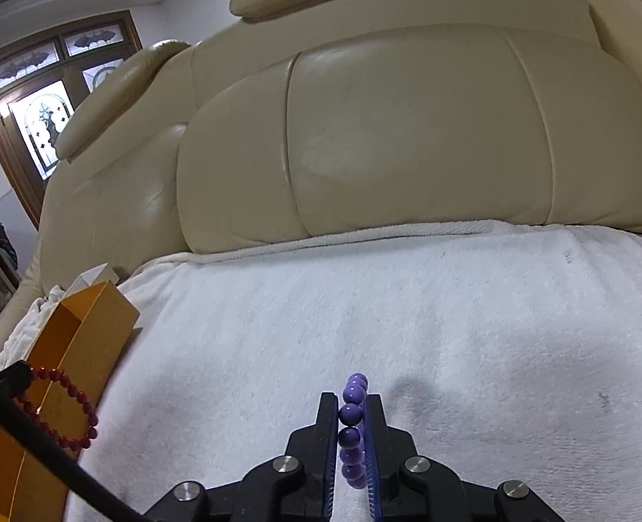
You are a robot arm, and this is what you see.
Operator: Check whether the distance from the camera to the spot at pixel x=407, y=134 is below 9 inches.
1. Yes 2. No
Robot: 2.
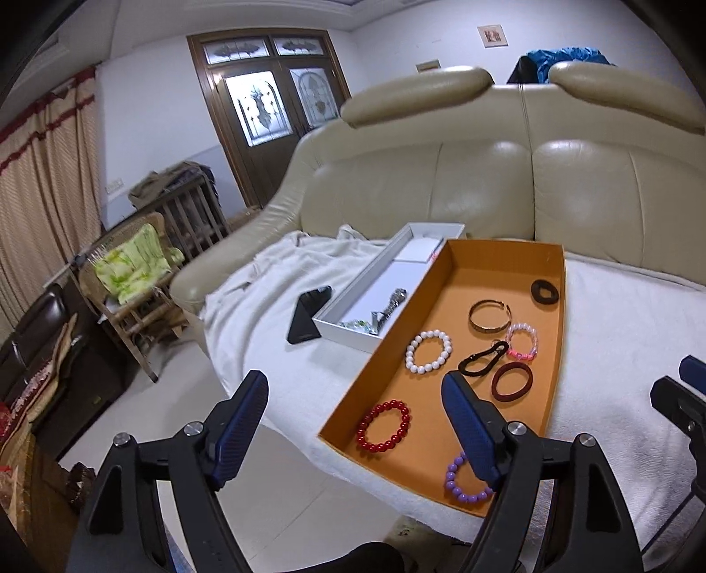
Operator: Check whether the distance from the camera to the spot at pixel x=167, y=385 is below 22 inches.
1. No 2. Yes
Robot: 1.
